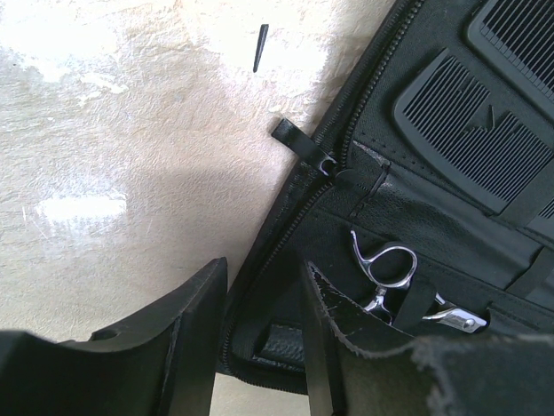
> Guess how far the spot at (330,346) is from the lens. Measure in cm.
6.9 centimeters
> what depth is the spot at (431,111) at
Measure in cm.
13.2 centimeters
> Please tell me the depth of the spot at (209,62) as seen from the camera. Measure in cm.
12.2 centimeters
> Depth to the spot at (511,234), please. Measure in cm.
17.4 centimeters
